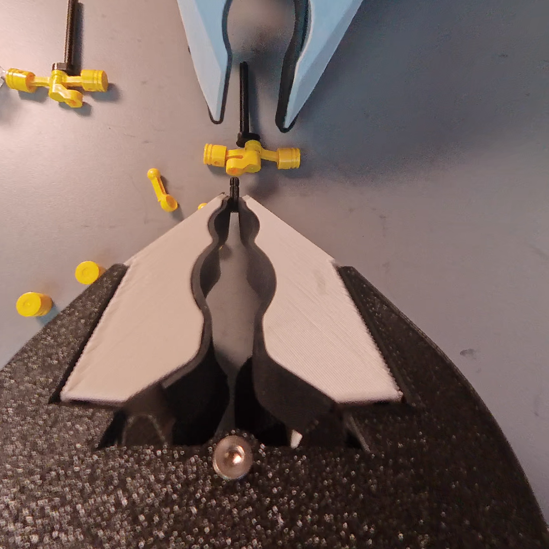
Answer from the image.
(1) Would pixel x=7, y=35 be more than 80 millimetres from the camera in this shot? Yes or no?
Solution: Yes.
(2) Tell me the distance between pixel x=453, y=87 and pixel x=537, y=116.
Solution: 44 millimetres.
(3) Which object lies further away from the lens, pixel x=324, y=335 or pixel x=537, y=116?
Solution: Pixel x=537, y=116.
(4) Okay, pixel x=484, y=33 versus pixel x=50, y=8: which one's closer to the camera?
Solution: Pixel x=50, y=8.
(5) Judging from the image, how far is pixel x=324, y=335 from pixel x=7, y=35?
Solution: 212 millimetres.
